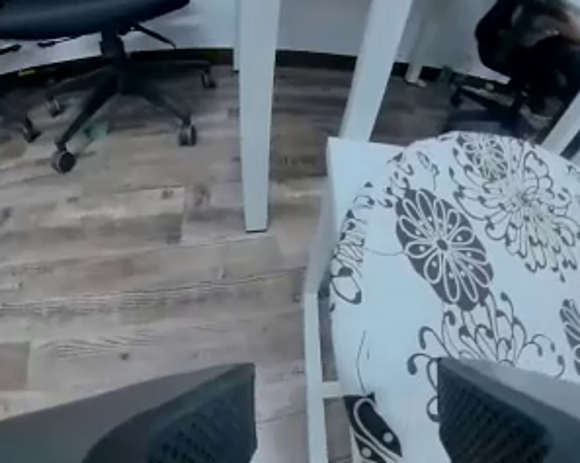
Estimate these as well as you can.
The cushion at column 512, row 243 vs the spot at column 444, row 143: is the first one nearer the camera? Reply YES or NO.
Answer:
YES
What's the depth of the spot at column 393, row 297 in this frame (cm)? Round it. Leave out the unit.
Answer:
16
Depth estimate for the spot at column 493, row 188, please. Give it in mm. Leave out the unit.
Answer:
220
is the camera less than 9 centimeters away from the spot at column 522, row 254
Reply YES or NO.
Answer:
NO
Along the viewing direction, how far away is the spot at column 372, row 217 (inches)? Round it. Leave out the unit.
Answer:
7
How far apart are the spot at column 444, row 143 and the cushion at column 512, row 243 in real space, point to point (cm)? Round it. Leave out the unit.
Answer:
11
